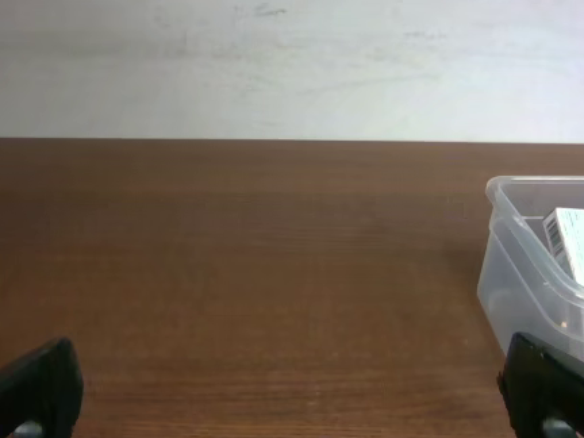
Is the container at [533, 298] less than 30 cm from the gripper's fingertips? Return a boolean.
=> true
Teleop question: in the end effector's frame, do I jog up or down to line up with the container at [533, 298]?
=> down
